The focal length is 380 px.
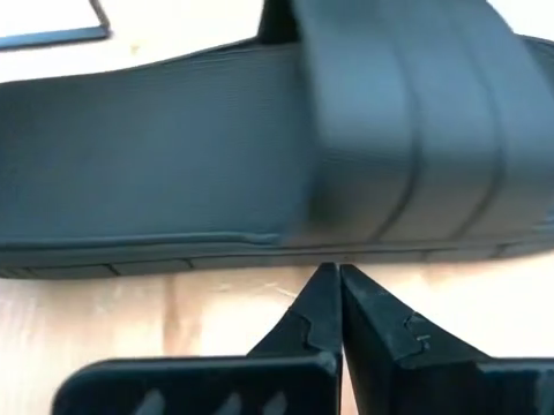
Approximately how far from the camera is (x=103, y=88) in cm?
17.3

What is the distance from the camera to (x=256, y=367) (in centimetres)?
3.4

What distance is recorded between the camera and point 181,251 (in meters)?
0.128

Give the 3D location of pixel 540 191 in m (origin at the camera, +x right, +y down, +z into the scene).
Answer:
(0.077, -0.005, 0.103)

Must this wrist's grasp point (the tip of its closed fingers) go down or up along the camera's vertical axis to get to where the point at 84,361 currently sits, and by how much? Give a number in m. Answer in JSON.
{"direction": "down", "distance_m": 0.031}

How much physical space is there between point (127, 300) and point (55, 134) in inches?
3.01

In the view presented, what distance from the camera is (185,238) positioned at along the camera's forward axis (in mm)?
127

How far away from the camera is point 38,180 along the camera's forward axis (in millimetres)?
146

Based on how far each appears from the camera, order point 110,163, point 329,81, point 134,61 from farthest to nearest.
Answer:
1. point 134,61
2. point 110,163
3. point 329,81

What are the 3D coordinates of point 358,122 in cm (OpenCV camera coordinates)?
(2.1, -2.2, 9.5)

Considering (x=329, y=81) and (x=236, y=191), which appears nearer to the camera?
(x=329, y=81)

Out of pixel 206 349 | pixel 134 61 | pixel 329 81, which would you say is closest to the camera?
pixel 329 81

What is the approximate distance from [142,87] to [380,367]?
0.512 ft

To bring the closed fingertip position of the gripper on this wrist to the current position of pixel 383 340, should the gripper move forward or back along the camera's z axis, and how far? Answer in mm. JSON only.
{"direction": "back", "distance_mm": 46}

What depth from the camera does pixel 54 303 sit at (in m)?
0.139

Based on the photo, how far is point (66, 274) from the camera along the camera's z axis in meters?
0.135

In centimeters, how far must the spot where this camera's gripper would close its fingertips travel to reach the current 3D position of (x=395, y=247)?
2.6

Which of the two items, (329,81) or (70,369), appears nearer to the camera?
(329,81)

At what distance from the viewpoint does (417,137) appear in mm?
95

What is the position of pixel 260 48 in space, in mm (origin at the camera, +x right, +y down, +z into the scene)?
(-8, -76, 181)

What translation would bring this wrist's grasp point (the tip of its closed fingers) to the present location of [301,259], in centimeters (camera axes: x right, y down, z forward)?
(-0.9, -0.2, 2.4)

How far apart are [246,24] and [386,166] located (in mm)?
156

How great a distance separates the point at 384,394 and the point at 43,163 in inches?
5.83

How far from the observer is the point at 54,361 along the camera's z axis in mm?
129

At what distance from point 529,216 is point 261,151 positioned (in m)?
0.096

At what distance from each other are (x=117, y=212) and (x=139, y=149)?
0.030m
